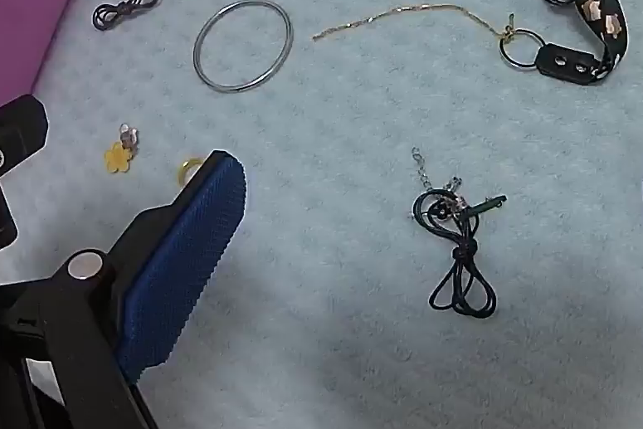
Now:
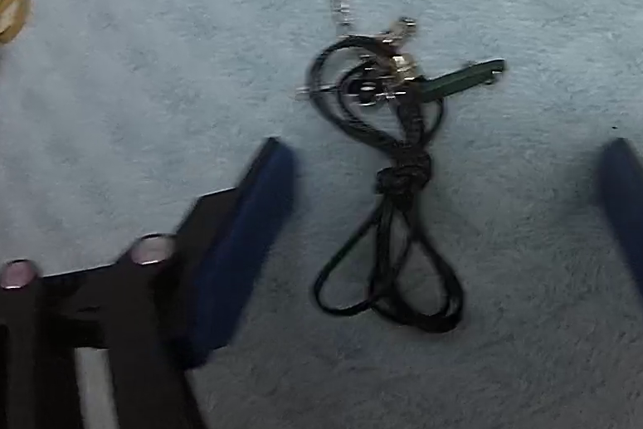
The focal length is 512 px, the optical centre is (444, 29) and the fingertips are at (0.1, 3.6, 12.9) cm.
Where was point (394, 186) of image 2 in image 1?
[461, 255]
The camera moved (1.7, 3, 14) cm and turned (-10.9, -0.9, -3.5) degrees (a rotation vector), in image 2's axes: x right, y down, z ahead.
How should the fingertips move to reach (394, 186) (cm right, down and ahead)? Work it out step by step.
Same point in image 1: (461, 255)
Lens distortion: large, but it has little effect on this depth
Corrected for the turn = (461, 255) rotated by (10.9, 0.9, 3.5) degrees = (458, 147)
Disparity in x = 458 - 394 = 64 px
Pixels from centre = 458 - 444 = 14 px
Depth = (focal length * move right - pixels from centre * move ahead) / disparity = (512 * 1.7 - 14 * 14) / 64 = (870.4 - 196) / 64 = 674.4 / 64 = 10.5 cm
Right of the camera = (x - centre x) * depth / focal length = (394 - 444) * 10.5 / 512 = -1.0 cm
Down from the camera = (y - centre y) * depth / focal length = (186 - 29) * 10.5 / 512 = 3.2 cm
From the fingertips = (right, down, depth) - fingertips = (-1.0, 3.2, 10.5) - (0.1, 3.6, 12.9) = (-1.1, -0.4, -2.4) cm
Between the fingers? yes
